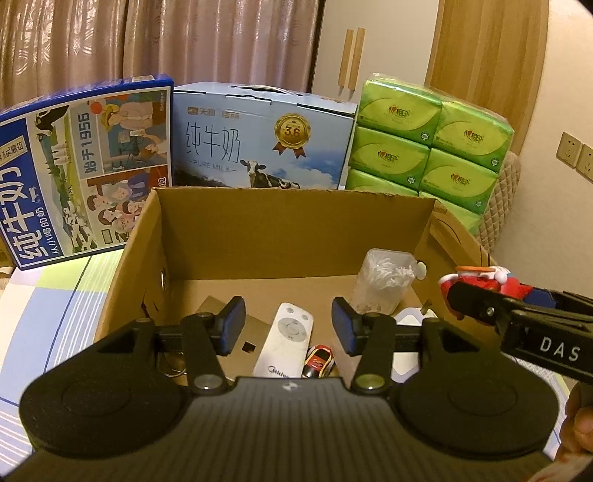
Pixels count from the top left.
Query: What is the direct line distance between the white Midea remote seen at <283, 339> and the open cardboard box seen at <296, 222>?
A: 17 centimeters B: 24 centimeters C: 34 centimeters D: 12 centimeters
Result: D
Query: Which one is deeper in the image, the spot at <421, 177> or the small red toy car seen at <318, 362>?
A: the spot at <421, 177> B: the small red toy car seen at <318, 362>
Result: A
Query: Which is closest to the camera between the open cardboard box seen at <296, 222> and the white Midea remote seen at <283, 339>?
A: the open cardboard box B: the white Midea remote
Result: B
